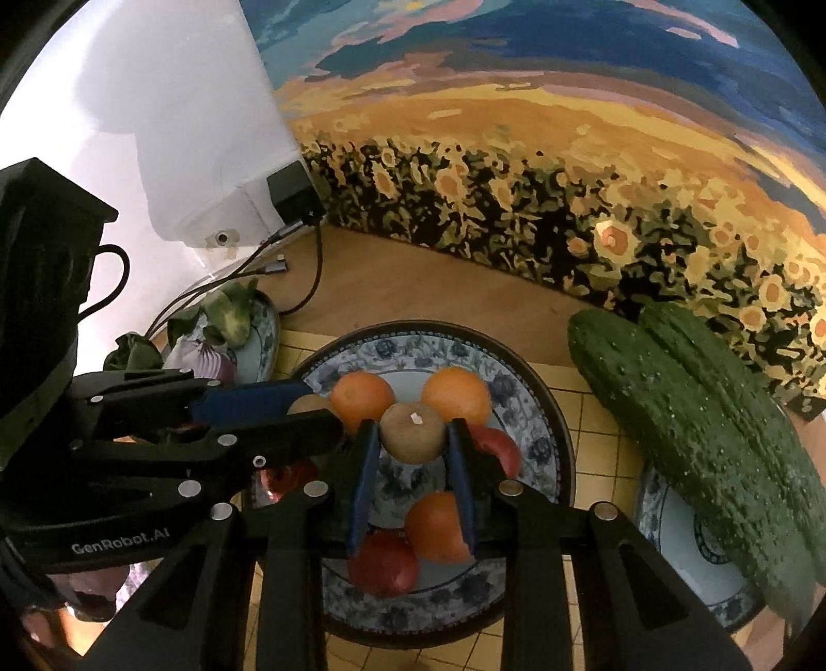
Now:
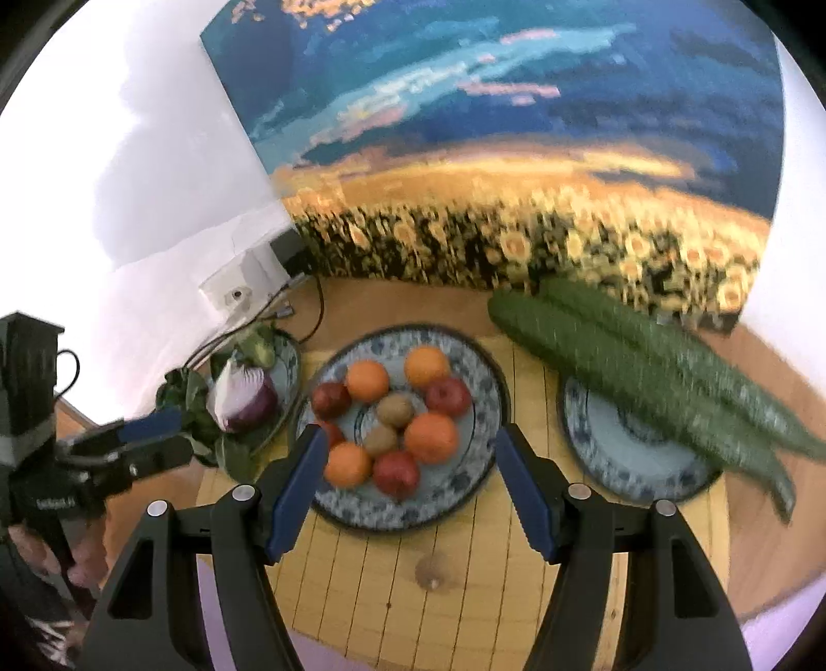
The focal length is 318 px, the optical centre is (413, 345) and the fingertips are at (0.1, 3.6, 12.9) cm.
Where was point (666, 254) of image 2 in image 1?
[797, 315]
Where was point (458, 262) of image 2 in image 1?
[522, 242]
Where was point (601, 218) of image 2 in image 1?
[746, 241]
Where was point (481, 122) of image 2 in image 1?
[610, 43]
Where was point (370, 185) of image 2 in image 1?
[411, 108]
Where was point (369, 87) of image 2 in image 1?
out of view
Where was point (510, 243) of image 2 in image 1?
[608, 235]
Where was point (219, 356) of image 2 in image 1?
[180, 322]
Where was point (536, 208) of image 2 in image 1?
[665, 196]
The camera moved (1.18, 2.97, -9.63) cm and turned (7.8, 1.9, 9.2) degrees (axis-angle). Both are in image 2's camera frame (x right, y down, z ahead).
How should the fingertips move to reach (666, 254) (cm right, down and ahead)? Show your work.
In image 1: (797, 315)
Lens distortion: too large to triangulate
Depth by eye ~ 17.7 cm
Right of the camera ~ 19.2 cm
Down from the camera ~ -6.9 cm
From the fingertips = (right, down, depth) - fingertips = (19.2, -6.9, 17.7) - (0.1, 3.6, 12.9) = (19.1, -10.5, 4.8) cm
Between the fingers? no
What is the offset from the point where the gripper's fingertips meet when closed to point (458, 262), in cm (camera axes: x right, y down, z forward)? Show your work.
In image 1: (522, 242)
Lens distortion: too large to triangulate
Depth by eye ~ 30.1 cm
Right of the camera ~ 4.4 cm
Down from the camera ~ -8.2 cm
From the fingertips = (right, down, depth) - fingertips = (4.4, -8.2, 30.1) - (0.1, 3.6, 12.9) = (4.3, -11.8, 17.2) cm
Between the fingers? no
